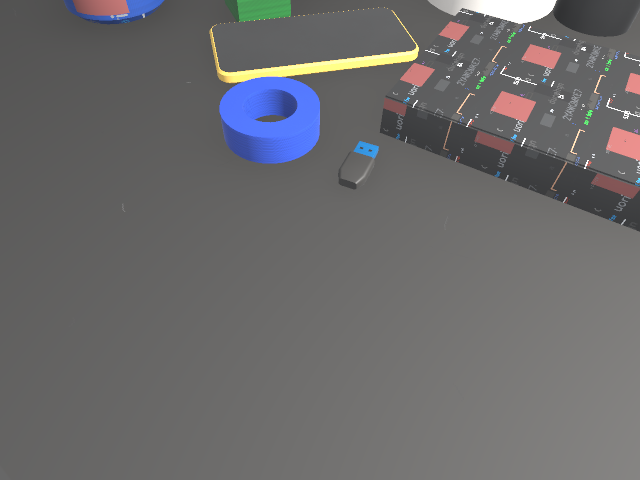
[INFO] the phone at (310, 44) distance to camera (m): 0.33
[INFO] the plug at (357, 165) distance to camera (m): 0.26
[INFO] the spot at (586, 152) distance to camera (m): 0.24
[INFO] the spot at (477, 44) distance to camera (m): 0.30
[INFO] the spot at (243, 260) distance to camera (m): 0.22
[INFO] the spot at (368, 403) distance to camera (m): 0.18
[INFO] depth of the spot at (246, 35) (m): 0.34
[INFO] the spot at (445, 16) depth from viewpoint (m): 0.38
